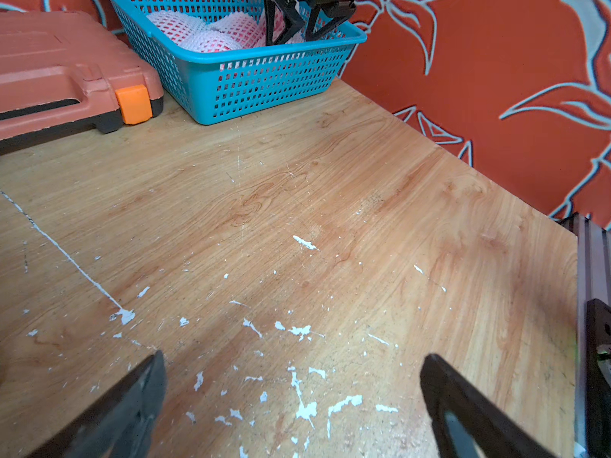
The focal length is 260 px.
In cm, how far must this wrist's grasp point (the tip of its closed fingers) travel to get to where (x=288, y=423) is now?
12.7

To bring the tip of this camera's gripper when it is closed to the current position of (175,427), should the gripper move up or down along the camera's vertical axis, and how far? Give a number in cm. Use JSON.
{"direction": "down", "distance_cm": 7.6}

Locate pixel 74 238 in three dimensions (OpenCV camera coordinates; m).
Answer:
(-0.206, 0.008, 0.221)

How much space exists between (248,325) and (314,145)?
271 millimetres

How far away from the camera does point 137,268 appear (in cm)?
22.2

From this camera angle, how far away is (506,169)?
0.533m

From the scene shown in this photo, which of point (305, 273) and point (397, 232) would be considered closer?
point (305, 273)

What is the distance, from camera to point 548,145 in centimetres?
47.6

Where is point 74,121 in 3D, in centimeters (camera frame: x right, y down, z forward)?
(-24.5, -10.7, 25.9)

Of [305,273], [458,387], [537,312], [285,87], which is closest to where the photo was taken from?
[458,387]

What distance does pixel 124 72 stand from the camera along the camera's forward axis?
28.0 cm

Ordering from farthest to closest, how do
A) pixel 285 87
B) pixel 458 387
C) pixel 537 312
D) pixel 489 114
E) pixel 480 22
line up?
pixel 489 114 → pixel 480 22 → pixel 285 87 → pixel 537 312 → pixel 458 387

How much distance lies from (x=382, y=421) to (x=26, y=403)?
245mm

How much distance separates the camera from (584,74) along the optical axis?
1.341 ft

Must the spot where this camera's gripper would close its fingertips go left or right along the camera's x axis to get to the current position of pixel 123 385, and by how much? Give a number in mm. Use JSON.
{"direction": "left", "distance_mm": 50}

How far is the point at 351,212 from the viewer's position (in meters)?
0.334

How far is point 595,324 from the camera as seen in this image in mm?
327

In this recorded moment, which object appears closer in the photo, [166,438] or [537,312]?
[166,438]

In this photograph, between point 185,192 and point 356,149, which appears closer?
point 185,192

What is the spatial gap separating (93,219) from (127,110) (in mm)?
138

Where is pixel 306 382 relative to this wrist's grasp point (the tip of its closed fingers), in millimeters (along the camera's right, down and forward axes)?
(5, 67, 113)

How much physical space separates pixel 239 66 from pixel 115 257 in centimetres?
24.1

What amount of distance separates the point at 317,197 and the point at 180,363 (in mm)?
223

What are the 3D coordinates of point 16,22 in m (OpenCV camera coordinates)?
(-0.342, -0.228, 0.282)

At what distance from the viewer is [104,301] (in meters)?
0.201

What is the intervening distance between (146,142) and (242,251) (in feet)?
0.612

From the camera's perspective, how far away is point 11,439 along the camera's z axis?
0.148 meters
